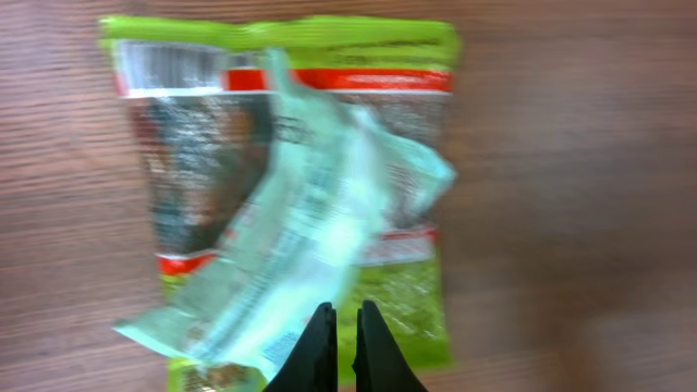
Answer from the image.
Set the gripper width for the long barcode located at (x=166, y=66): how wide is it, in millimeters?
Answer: Measured across, the long barcode located at (x=166, y=66) comes to 20 millimeters.
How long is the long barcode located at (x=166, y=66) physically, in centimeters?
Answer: The physical length of the long barcode located at (x=166, y=66) comes to roughly 4.3 centimeters.
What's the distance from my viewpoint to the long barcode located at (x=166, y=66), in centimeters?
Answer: The long barcode located at (x=166, y=66) appears at a camera distance of 14.2 centimeters.
